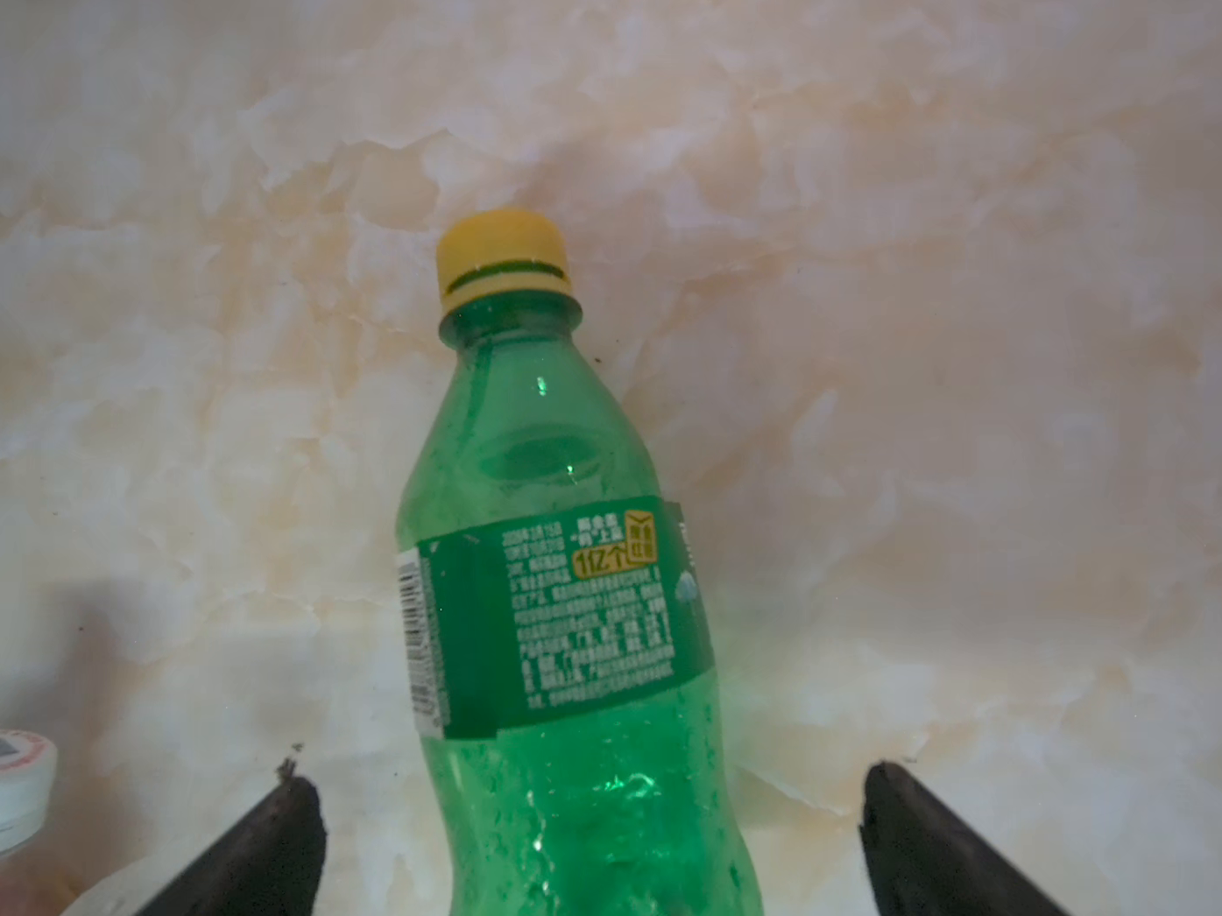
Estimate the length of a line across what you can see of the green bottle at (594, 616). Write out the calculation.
Real size ≈ 5.5 cm
Opposite edges: (405, 639), (701, 604)
Size in pixels = √((701 − 405)² + (639 − 604)²) = 298 px
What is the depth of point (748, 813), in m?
0.144
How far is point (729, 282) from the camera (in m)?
0.161
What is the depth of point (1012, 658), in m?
0.140
